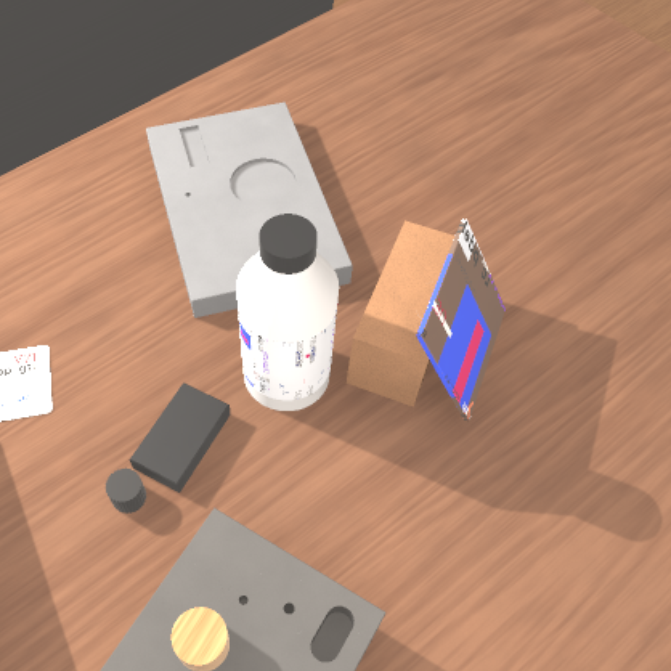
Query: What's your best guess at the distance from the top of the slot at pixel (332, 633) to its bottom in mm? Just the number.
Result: 14
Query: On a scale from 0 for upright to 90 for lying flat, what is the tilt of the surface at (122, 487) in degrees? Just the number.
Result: 90
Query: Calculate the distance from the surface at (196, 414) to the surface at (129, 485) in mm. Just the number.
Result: 62
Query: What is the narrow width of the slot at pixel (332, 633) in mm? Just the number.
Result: 15
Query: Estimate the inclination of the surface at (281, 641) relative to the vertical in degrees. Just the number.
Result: 90
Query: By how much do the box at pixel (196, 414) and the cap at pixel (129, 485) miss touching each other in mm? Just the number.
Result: 6
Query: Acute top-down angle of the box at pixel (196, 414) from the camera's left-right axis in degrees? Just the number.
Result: 64
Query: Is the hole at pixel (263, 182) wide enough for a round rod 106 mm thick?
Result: no
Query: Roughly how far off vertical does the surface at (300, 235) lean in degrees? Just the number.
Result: 90
